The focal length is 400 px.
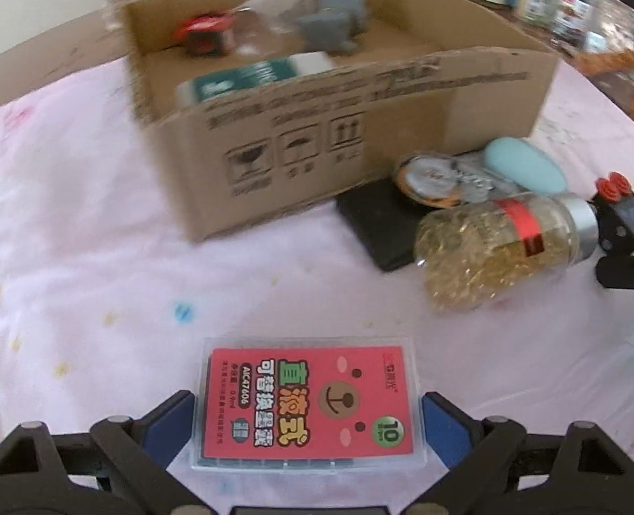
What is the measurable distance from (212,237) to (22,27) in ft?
4.05

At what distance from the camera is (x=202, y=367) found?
141 millimetres

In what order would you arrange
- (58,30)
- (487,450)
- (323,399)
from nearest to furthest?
1. (487,450)
2. (323,399)
3. (58,30)

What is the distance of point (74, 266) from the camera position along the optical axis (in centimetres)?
18.2

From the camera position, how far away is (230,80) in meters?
0.19

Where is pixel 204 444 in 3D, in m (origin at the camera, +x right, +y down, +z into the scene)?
(-0.039, 0.064, 0.124)

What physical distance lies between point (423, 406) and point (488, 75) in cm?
17.3

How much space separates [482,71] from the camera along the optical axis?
0.18 m

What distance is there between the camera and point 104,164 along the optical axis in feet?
0.76

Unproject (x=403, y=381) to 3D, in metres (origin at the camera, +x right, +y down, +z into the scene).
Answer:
(0.032, 0.045, 0.139)

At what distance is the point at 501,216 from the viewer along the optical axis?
0.505ft

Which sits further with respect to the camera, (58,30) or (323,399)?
(58,30)

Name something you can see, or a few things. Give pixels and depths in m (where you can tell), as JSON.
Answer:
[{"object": "red-labelled clear plastic case", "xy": [308, 403]}, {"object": "cardboard box", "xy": [335, 119], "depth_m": 0.172}]

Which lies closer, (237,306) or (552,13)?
(237,306)

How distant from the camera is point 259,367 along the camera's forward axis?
14.1 centimetres

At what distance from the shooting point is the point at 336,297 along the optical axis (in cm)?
17.9

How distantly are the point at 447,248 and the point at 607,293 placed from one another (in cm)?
12.0

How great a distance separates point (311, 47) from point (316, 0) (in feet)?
0.37
